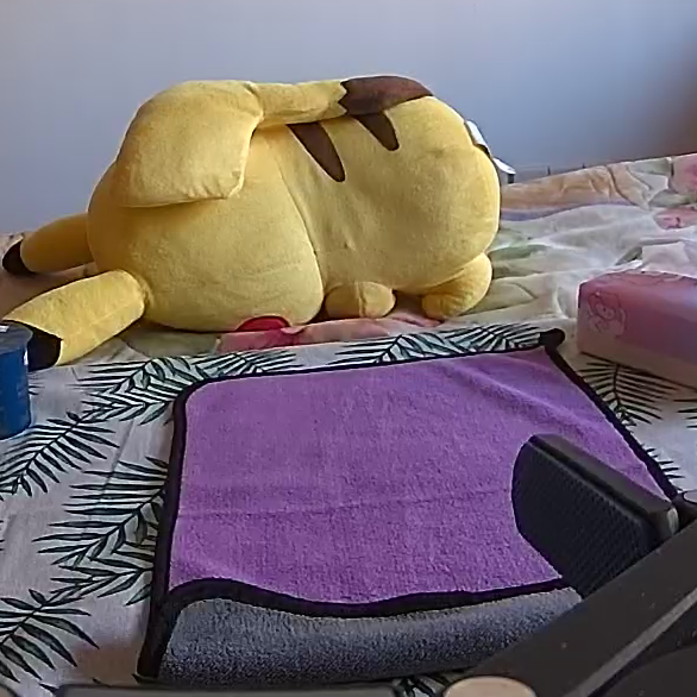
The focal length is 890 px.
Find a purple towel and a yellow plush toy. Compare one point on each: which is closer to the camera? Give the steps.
Purple towel: pixel (382, 472), depth: about 50.7 cm
Yellow plush toy: pixel (287, 223), depth: about 78.1 cm
Depths: 50.7 < 78.1
Closer: purple towel
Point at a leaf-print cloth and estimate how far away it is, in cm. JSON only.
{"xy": [60, 522], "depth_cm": 47.8}
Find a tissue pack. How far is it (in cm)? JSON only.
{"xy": [685, 332], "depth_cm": 54.6}
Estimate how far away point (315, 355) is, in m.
0.69
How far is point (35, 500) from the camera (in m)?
0.50
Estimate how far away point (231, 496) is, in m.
0.49
